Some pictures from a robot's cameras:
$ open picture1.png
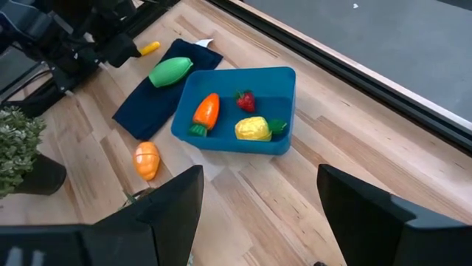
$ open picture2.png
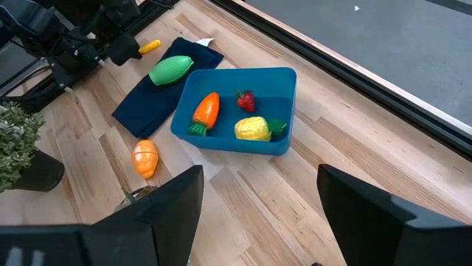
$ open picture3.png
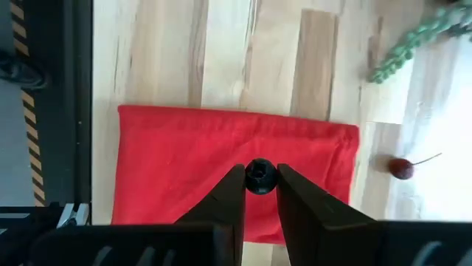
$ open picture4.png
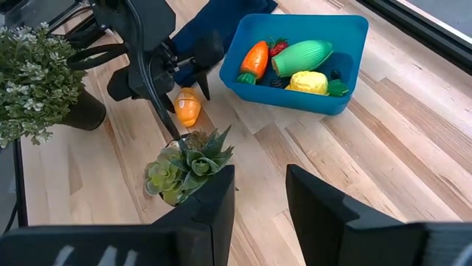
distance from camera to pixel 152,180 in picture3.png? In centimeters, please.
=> 21.5 cm
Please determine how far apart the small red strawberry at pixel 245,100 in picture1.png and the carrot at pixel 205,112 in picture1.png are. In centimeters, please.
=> 7.2 cm
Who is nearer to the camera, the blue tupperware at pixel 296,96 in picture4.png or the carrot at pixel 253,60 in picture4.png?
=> the blue tupperware
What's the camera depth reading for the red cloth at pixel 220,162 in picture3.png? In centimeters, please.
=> 22.1 cm
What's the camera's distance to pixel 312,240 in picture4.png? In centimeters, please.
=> 7.7 cm
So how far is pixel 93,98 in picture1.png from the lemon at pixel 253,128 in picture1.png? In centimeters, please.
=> 44.1 cm
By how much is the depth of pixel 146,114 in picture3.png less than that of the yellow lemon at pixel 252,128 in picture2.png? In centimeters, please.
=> 14.8 cm
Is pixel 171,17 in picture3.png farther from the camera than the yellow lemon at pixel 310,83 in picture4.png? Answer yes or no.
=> no
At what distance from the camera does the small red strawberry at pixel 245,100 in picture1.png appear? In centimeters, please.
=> 40.4 cm
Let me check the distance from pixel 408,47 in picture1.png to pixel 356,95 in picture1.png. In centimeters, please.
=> 131.7 cm
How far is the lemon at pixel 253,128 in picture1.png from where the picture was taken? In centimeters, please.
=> 35.3 cm
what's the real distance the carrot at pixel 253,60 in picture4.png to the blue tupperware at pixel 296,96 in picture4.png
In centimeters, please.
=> 10.7 cm
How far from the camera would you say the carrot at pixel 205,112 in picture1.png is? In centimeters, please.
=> 41.0 cm
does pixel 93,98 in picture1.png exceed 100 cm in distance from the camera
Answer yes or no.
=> no
